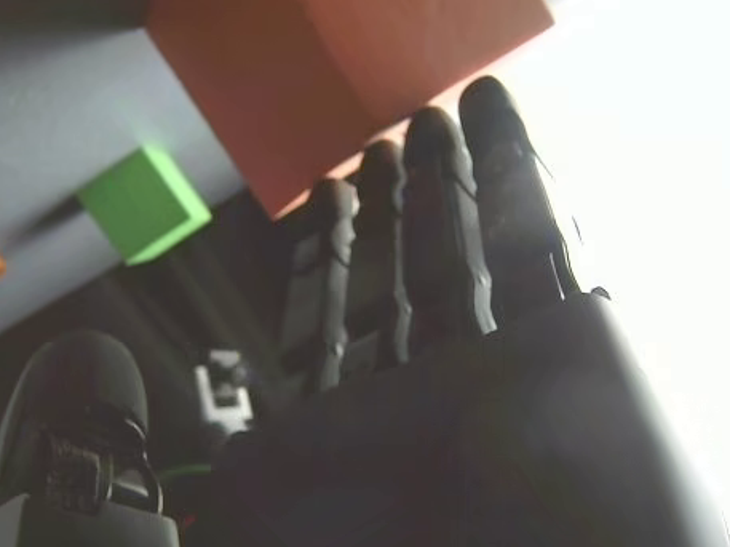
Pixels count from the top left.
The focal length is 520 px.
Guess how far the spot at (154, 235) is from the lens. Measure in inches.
About 15.5 in from the camera.

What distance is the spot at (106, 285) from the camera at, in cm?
I'd say 82.5 cm.

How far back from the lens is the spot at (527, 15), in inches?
Estimated at 8.3 in.

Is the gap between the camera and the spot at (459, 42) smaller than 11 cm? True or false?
False

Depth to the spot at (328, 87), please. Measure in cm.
Estimated at 17.0 cm.

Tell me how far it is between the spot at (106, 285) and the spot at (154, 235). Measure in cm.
Roughly 50.2 cm in a straight line.

